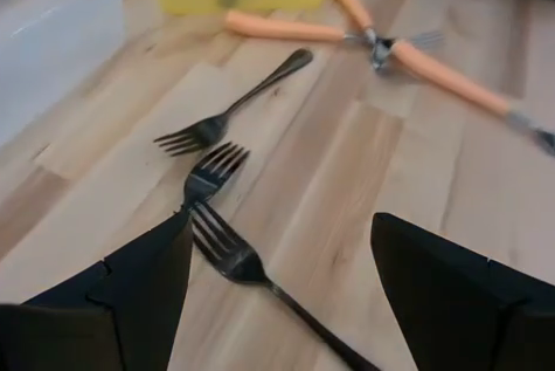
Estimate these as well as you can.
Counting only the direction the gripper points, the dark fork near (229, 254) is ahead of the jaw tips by 0.09 meters.
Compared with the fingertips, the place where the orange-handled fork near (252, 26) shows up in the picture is higher.
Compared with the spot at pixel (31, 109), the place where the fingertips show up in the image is lower.
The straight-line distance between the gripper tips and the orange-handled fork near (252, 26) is 0.28 meters.
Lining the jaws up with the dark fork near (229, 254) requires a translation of 0.02 meters to the left and 0.07 meters down.
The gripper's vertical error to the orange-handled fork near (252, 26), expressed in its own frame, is 0.06 meters up.
